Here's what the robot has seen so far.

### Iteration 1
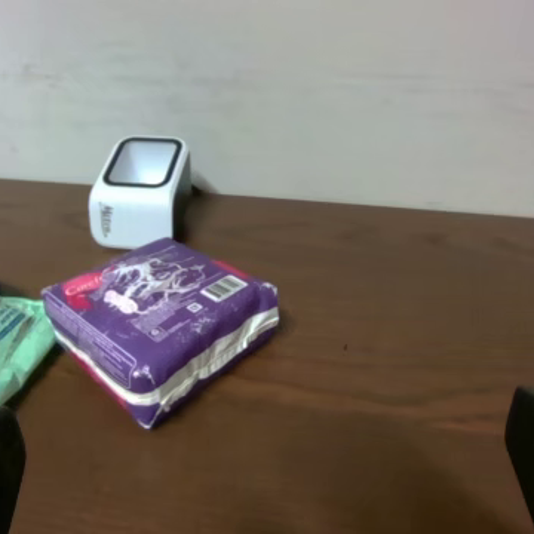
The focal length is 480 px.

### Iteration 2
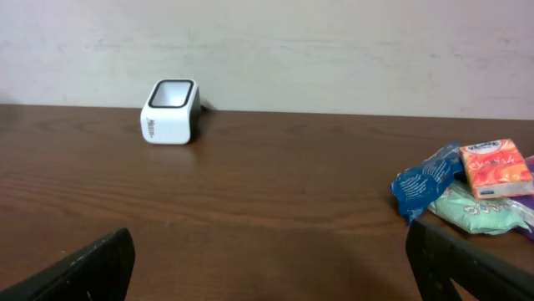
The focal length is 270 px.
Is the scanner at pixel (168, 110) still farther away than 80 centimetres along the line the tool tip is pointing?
no

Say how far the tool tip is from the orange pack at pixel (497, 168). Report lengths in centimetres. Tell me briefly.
The distance from the fingertips to the orange pack at pixel (497, 168) is 36 centimetres.

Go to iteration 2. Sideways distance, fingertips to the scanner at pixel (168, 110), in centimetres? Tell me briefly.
Laterally, the scanner at pixel (168, 110) lies away from the gripper tips by 16 centimetres left.

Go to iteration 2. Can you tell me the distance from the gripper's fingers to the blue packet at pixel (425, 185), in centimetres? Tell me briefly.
Measured at the fingertips, my distance to the blue packet at pixel (425, 185) is 29 centimetres.

